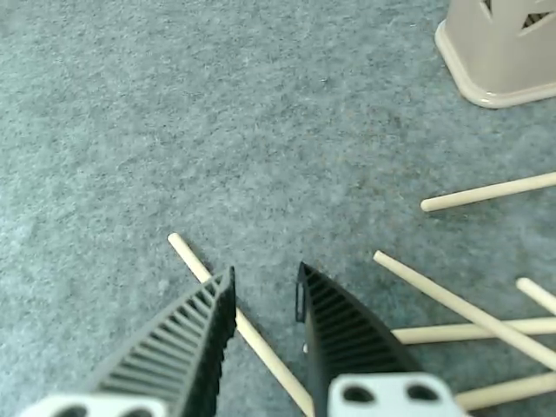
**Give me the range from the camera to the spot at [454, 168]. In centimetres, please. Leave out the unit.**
16.7

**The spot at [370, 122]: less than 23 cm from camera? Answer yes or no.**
Yes

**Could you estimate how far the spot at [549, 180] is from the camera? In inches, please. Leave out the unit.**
6.2

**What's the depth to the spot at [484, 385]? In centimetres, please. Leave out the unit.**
13.7

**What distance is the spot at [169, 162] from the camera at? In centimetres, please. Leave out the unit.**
18.4

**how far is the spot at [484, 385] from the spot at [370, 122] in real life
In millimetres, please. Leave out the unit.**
112

